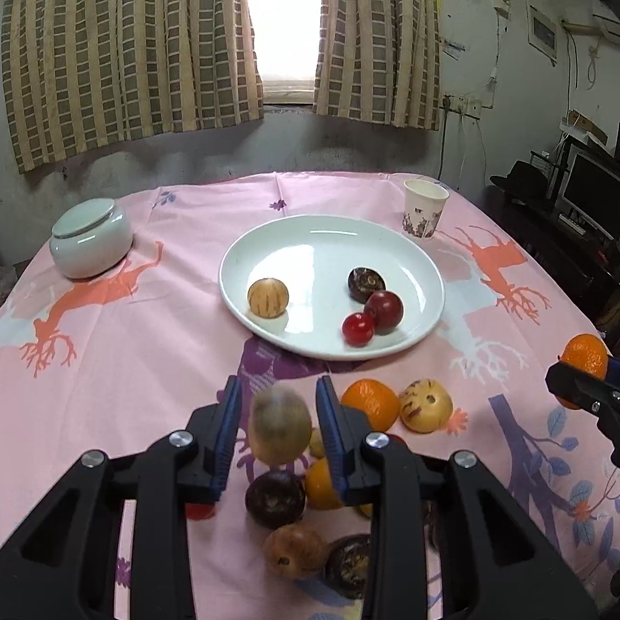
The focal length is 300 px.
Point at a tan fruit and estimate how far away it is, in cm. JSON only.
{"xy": [268, 298], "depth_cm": 28.8}
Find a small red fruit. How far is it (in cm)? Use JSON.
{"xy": [358, 330], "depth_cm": 26.0}
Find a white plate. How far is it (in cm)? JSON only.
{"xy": [326, 238], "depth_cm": 40.7}
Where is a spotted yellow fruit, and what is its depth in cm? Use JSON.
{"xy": [426, 405], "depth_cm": 20.6}
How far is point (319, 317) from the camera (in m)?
0.307
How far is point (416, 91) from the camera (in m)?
0.697
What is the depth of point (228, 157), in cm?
94.5
